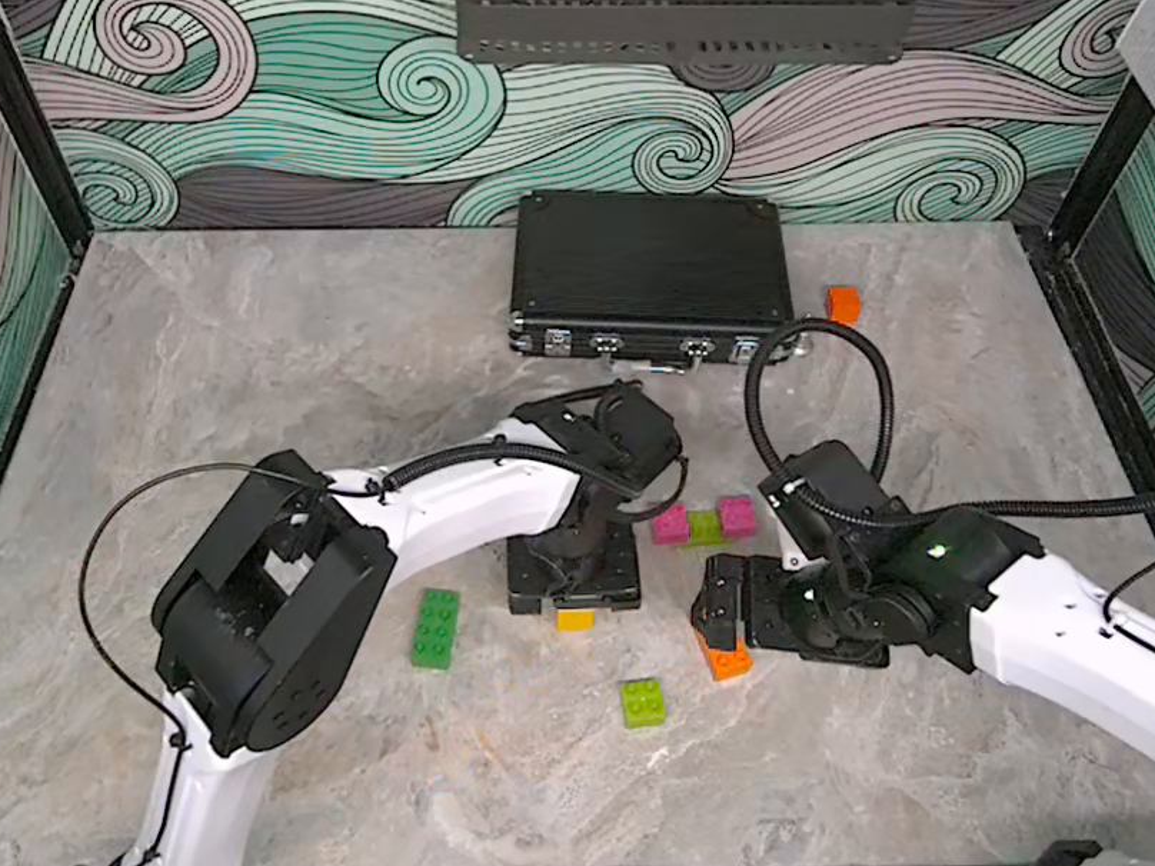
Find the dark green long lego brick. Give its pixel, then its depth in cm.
(439, 620), 91.0 cm
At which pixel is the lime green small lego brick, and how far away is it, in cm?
(642, 702), 86.3 cm
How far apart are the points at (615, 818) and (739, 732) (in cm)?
12.7
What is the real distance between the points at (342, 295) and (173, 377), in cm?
20.7
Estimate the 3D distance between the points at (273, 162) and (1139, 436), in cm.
101.8
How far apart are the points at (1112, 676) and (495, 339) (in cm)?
72.4
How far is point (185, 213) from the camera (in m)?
1.27
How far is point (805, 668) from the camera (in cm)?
89.4
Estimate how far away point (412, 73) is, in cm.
112.3
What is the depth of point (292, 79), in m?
1.13
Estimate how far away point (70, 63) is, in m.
1.11
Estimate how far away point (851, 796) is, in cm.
83.1
